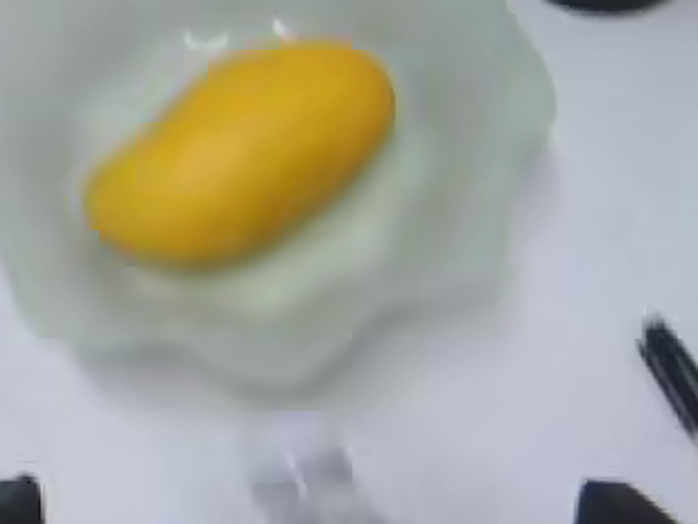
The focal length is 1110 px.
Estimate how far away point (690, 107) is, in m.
0.435
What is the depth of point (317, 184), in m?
0.387
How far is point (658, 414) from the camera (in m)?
0.382
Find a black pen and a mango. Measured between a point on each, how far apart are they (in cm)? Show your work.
Black pen: pixel (678, 376), depth ≈ 38.0 cm
Mango: pixel (267, 138), depth ≈ 37.5 cm
Offset in the image plane ≈ 16.1 cm
Depth offset = 38.0 − 37.5 = 0.5 cm
Distance = √(offset in the image plane² + depth offset²) = √(16.1² + 0.5²) = 16.1 cm
